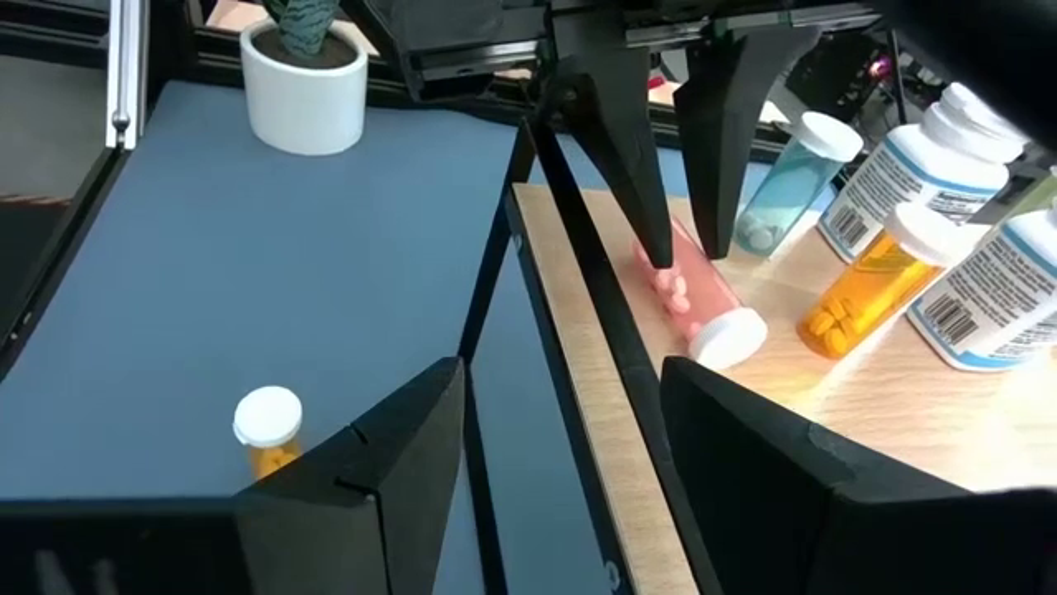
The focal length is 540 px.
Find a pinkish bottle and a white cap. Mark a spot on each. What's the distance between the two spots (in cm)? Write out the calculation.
Pinkish bottle: pixel (720, 328), depth ≈ 17.9 cm
White cap: pixel (266, 423), depth ≈ 22.6 cm
Offset in the image plane ≈ 18.0 cm
Depth offset = 22.6 - 17.9 = 4.7 cm
Total distance = sqrt(offset in the image plane^2 + depth offset^2) = sqrt(18.0^2 + 4.7^2) = 18.6 cm
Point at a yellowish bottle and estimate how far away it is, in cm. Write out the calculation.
Location: (922, 245)
Edge pixels: (857, 257), (903, 304)
Span in pixels = sqrt((903 - 857)^2 + (304 - 257)^2) = 66 px
Actual span ≈ 2.2 cm
Depth = focal length * actual span / span in pixels = 540 * 2.2 / 66 = 18.0 cm
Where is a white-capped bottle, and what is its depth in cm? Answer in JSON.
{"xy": [985, 313], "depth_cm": 20.9}
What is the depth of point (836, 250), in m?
0.266
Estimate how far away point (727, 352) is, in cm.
18.3
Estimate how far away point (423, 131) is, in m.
0.513
